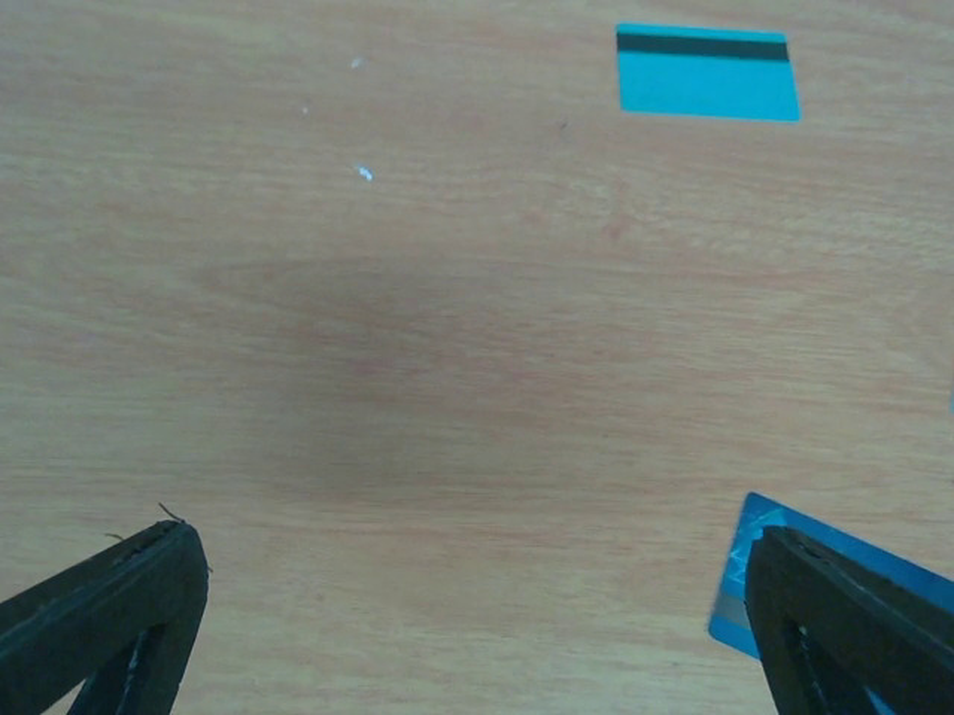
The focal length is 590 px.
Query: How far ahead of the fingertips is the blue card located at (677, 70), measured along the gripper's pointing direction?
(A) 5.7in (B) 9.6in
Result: (B)
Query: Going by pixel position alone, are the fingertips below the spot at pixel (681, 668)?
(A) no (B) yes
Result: (A)
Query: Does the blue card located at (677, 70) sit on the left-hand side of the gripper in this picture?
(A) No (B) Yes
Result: (A)
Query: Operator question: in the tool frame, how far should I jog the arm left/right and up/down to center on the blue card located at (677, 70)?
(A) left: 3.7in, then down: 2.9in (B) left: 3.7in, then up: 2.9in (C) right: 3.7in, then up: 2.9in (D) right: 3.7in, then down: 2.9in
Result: (C)
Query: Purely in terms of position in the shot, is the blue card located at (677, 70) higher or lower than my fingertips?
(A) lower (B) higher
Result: (B)
